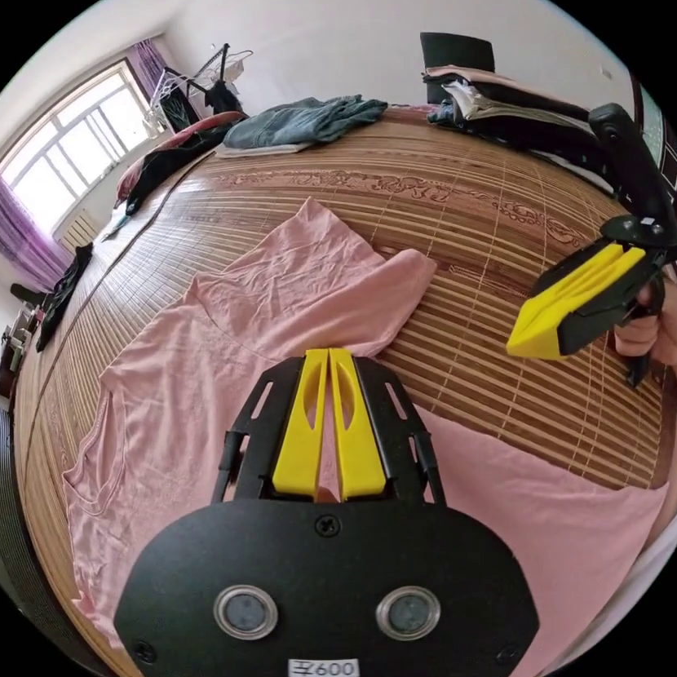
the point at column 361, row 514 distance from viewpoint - 47mm
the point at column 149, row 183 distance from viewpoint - 590mm
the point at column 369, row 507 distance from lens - 48mm
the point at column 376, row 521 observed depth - 45mm
